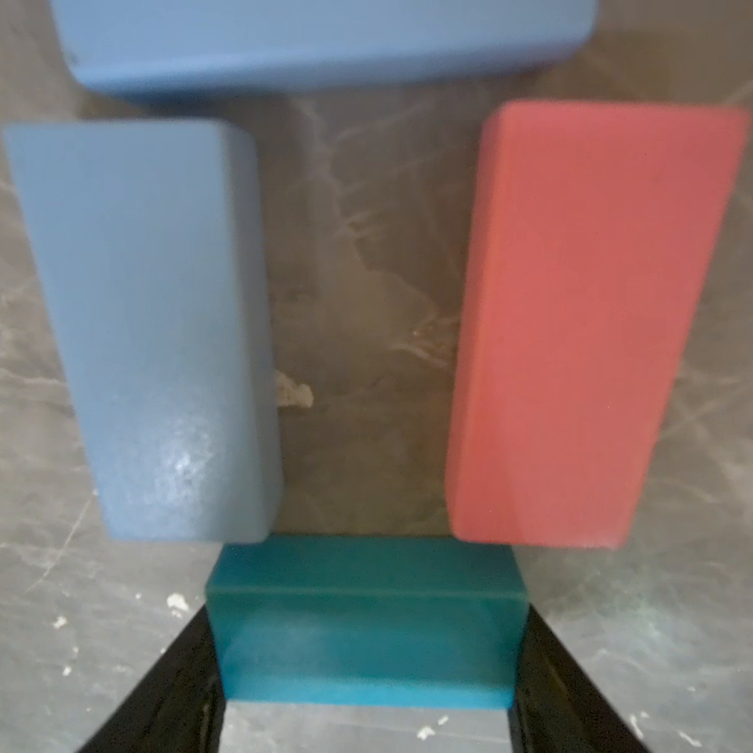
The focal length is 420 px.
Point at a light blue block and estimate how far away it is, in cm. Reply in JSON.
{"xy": [138, 197], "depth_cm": 5.5}
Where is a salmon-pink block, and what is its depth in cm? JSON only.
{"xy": [565, 461], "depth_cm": 6.4}
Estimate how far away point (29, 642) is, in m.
0.104
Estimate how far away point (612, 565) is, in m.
0.089
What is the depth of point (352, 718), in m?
0.109
